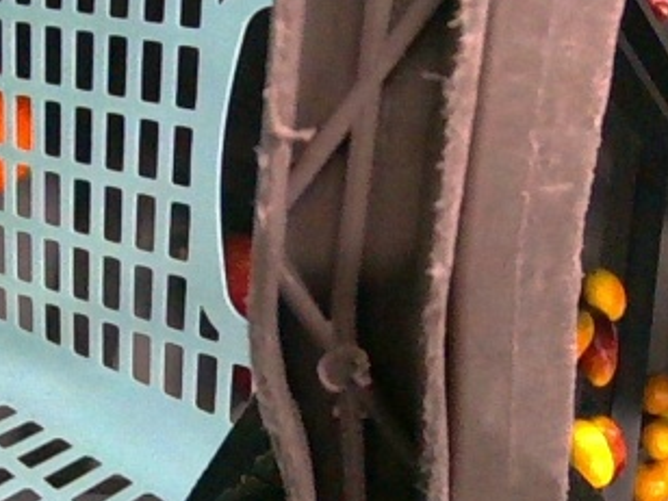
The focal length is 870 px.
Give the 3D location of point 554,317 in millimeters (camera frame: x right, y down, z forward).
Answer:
(19, 6, 75)

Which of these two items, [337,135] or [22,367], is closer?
[337,135]

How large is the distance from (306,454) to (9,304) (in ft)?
1.035

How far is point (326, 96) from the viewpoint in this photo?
74mm

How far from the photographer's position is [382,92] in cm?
7.5

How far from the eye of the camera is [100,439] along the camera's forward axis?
1.058 ft

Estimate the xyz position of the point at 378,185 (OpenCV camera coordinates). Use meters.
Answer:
(0.004, -0.006, 0.077)

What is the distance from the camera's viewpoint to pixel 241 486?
0.078m

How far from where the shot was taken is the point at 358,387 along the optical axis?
0.248 ft

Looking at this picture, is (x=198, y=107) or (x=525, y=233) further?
(x=198, y=107)

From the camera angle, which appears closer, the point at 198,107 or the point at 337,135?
the point at 337,135

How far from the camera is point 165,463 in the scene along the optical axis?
1.025ft

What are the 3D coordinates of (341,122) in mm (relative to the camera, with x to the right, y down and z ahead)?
(1, -11, 74)

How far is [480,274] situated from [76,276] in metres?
0.287

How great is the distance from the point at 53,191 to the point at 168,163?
0.208 ft

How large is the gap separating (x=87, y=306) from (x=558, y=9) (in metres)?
0.292

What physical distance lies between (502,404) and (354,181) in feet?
0.074

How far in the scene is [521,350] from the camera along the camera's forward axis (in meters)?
0.074

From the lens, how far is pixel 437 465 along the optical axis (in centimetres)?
7.3

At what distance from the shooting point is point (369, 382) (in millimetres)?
76

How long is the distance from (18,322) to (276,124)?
0.318 m
